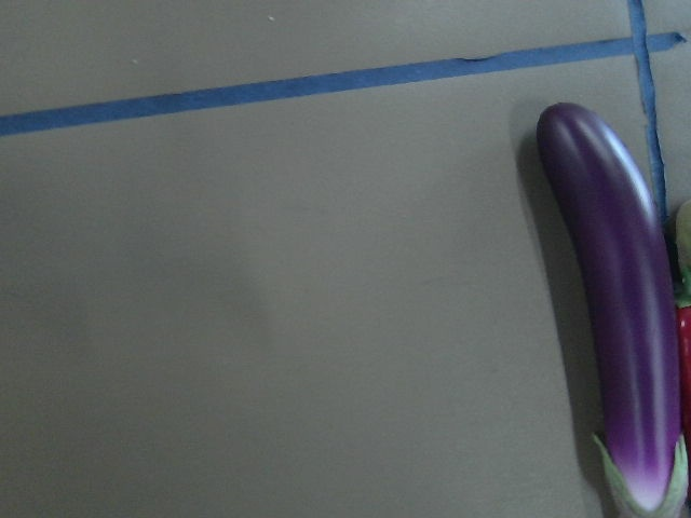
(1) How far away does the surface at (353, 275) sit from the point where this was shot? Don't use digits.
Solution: Twenty-eight centimetres.
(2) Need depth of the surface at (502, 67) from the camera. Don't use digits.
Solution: Twenty-eight centimetres.
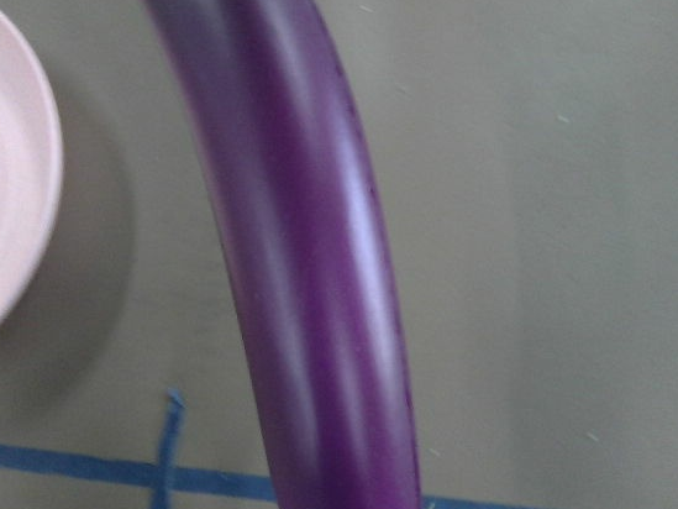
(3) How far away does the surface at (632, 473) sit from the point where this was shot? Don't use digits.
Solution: Twenty-six centimetres.
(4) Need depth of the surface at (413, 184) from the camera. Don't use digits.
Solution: Twenty-nine centimetres.
